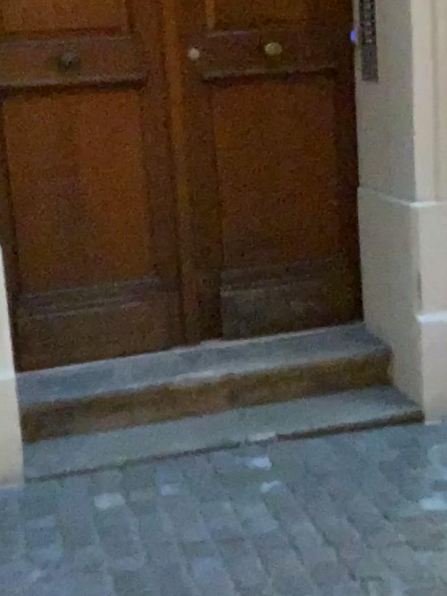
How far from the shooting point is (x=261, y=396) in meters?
4.14

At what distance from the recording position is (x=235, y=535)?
3.22 m

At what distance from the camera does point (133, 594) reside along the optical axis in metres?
2.94

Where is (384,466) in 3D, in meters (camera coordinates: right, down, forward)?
(0.52, 0.54, 3.66)

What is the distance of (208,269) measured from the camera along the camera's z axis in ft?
14.1

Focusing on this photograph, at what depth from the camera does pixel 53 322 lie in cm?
415

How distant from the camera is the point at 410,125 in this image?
3.86 meters

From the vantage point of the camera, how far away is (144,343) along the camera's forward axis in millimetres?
4272

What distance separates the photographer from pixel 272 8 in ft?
13.6

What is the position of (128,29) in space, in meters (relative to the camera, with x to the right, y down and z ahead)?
(-0.33, -0.95, 4.03)

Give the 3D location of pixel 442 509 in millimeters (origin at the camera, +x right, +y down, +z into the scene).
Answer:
(642, 618, 3330)

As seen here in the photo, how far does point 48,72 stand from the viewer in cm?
399
